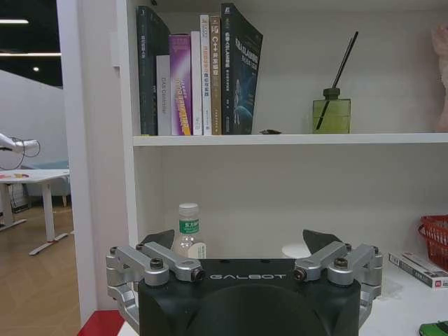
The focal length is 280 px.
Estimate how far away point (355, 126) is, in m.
0.760
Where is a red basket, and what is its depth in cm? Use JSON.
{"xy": [432, 229], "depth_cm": 71.5}
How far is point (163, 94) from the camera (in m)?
0.582
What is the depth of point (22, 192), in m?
4.409
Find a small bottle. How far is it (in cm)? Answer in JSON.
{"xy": [333, 122], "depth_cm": 69.4}
